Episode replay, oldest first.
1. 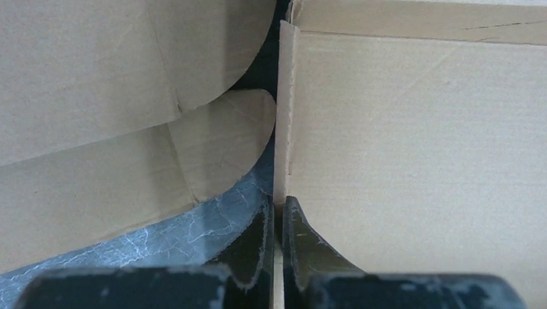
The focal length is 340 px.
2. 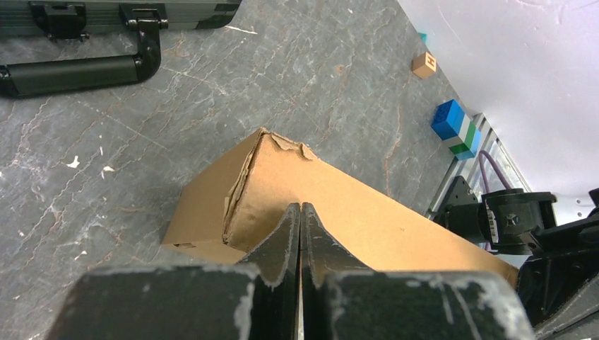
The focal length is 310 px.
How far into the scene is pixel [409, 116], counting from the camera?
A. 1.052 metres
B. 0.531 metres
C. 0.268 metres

B

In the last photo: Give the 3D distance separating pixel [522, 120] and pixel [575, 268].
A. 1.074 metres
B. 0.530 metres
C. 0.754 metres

B

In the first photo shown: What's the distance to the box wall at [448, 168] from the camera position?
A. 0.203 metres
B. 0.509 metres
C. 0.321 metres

A

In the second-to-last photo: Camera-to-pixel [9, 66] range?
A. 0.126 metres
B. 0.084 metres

A

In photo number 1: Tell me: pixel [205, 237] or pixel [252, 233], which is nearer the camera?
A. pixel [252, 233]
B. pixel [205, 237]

A

